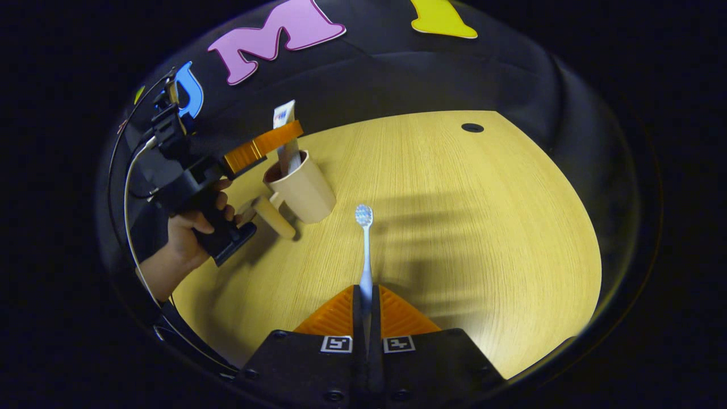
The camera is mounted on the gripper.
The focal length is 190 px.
How much farther into the scene does the spot at <349, 96> lie than the spot at <402, 217>? No need to be exact. Tell me briefly.
Looks like 155 mm.
How far does the camera sit from the spot at <277, 225>? No need to be exact. Tell me briefly.
I'd estimate 221 mm.
Under 300 mm from the camera, the spot at <210, 226>? Answer yes or no.
yes
Depth to the spot at <481, 284>, please. No need to be exact. Tell me briefly.
Estimated at 145 mm.
